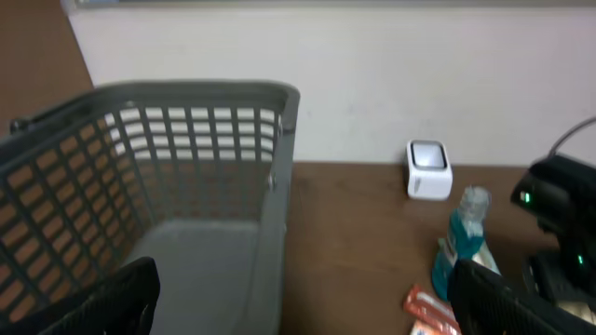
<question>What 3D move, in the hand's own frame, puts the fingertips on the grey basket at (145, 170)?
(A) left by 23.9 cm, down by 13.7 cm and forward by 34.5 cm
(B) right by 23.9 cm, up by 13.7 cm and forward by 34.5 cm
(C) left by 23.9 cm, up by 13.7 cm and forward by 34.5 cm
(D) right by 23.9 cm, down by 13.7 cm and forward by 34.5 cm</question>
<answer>A</answer>
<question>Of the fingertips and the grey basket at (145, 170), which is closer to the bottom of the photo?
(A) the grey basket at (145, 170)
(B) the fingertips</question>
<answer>B</answer>
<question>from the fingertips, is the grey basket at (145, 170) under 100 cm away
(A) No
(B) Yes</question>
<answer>B</answer>
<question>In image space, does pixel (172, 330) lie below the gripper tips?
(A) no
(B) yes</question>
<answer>B</answer>
